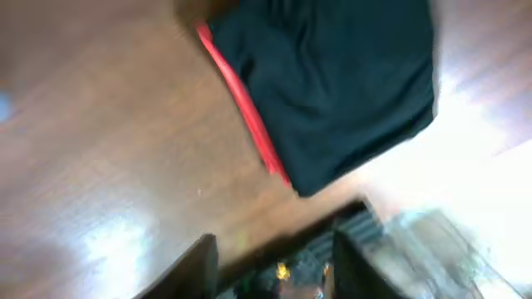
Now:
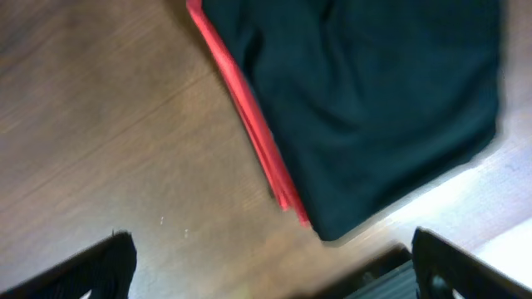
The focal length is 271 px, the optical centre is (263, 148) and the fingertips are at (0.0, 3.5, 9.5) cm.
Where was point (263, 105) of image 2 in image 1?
[255, 103]
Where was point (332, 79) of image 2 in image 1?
[305, 84]
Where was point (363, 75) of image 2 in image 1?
[330, 78]
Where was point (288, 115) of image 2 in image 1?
[274, 111]
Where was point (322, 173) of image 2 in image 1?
[299, 151]
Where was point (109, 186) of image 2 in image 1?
[140, 159]
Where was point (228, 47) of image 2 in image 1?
[231, 65]
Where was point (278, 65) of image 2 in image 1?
[267, 75]
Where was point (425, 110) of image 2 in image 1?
[376, 101]
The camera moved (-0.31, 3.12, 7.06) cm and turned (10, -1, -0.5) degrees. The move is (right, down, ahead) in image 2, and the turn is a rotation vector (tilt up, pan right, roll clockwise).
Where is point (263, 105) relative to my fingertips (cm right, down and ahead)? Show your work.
In image 1: (255, 103)
Lens distortion: small
Corrected for the turn = (255, 103) rotated by (-10, 1, 0.5) degrees = (260, 151)
Parallax in y = 151 - 105 = 46 px
Pixels from centre = 151 - 148 = 3 px
Depth = (focal length · move down - pixels from centre · move ahead) / parallax = (271 · 3.12 - 3 · 7.06) / 46 = (845.52 - 21.18) / 46 = 824.34 / 46 = 17.9 cm
Right of the camera = (x - centre x) · depth / focal length = (263 - 263) · 17.9 / 271 = 0.0 cm
Down from the camera = (y - centre y) · depth / focal length = (105 - 148) · 17.9 / 271 = -2.8 cm
Offset = (right, down, depth) - fingertips = (0.0, -2.8, 17.9) - (0.0, 3.5, 9.5) = (0.0, -6.3, 8.4) cm
If I closed now, would that point be between the fingertips? no
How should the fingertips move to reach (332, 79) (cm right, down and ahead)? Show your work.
In image 1: (305, 84)
Lens distortion: small
Corrected for the turn = (305, 84) rotated by (-10, 1, 0.5) degrees = (309, 133)
Parallax in y = 133 - 79 = 54 px
Pixels from centre = 133 - 148 = -15 px
Depth = (focal length · move down - pixels from centre · move ahead) / parallax = (271 · 3.12 - (-15) · 7.06) / 54 = (845.52 - (-105.9)) / 54 = 951.42 / 54 = 17.6 cm
Right of the camera = (x - centre x) · depth / focal length = (332 - 263) · 17.6 / 271 = 4.5 cm
Down from the camera = (y - centre y) · depth / focal length = (79 - 148) · 17.6 / 271 = -4.5 cm
Offset = (right, down, depth) - fingertips = (4.5, -4.5, 17.6) - (0.0, 3.5, 9.5) = (4.5, -8.0, 8.1) cm
If I closed now, would that point be between the fingertips? no
